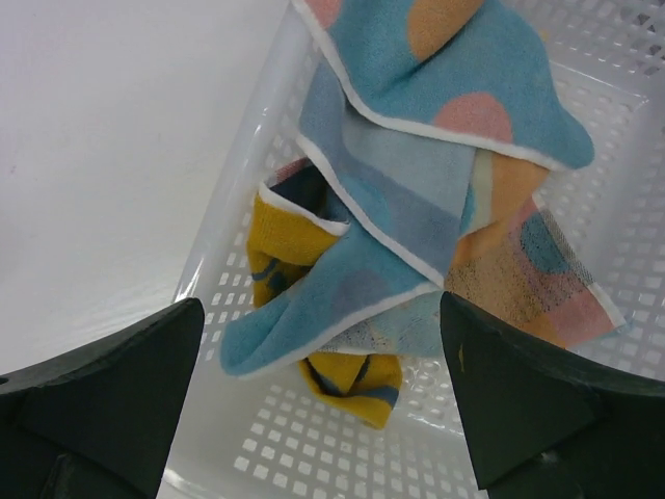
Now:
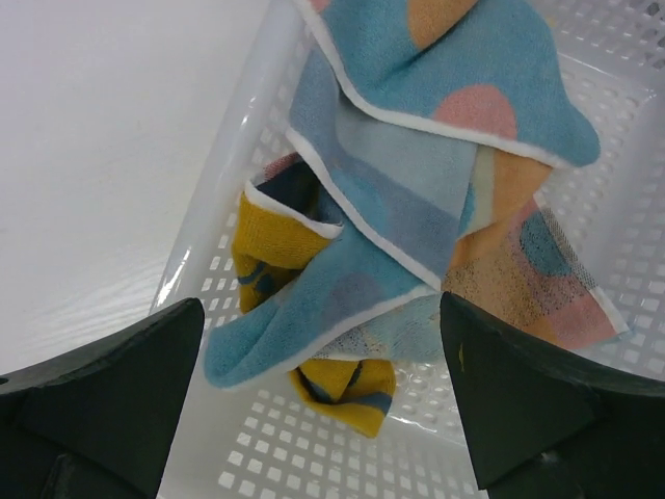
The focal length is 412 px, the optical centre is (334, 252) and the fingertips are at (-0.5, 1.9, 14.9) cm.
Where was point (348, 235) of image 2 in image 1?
[355, 233]
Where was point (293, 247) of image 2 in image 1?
[304, 243]
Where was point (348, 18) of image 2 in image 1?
[353, 33]
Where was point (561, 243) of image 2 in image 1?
[560, 242]
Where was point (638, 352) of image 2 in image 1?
[636, 346]
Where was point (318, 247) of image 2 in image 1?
[327, 244]
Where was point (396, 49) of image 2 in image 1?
[397, 61]
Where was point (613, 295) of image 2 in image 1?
[612, 292]
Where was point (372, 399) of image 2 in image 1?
[379, 392]
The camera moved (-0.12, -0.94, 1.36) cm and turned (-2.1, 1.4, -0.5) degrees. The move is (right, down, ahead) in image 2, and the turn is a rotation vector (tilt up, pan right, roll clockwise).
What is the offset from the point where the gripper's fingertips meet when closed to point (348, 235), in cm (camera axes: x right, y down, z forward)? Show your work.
Match in image 1: (355, 233)
Lens distortion: small
Corrected for the turn = (355, 233) rotated by (2.1, -1.4, 0.5) degrees = (345, 218)
Disparity in y = 218 - 235 = -17 px
Pixels from centre = 218 - 252 = -34 px
Depth = (focal length * move down - pixels from centre * move ahead) / disparity = (412 * (-0.94) - (-34) * 1.36) / (-17) = (-387.28 - (-46.24)) / (-17) = -341.04 / (-17) = 20.1 cm
Right of the camera = (x - centre x) * depth / focal length = (348 - 334) * 20.1 / 412 = 0.7 cm
Down from the camera = (y - centre y) * depth / focal length = (235 - 252) * 20.1 / 412 = -0.8 cm
From the fingertips = (right, down, depth) - fingertips = (0.7, -0.8, 20.1) - (-0.5, 1.9, 14.9) = (1.2, -2.7, 5.2) cm
Between the fingers? no
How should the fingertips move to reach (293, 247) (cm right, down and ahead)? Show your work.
Match in image 1: (304, 243)
Lens distortion: small
Corrected for the turn = (304, 243) rotated by (2.1, -1.4, 0.5) degrees = (294, 228)
Disparity in y = 228 - 247 = -19 px
Pixels from centre = 228 - 252 = -24 px
Depth = (focal length * move down - pixels from centre * move ahead) / disparity = (412 * (-0.94) - (-24) * 1.36) / (-19) = (-387.28 - (-32.64)) / (-19) = -354.64 / (-19) = 18.7 cm
Right of the camera = (x - centre x) * depth / focal length = (293 - 334) * 18.7 / 412 = -1.9 cm
Down from the camera = (y - centre y) * depth / focal length = (247 - 252) * 18.7 / 412 = -0.2 cm
From the fingertips = (right, down, depth) - fingertips = (-1.9, -0.2, 18.7) - (-0.5, 1.9, 14.9) = (-1.4, -2.1, 3.8) cm
Between the fingers? no
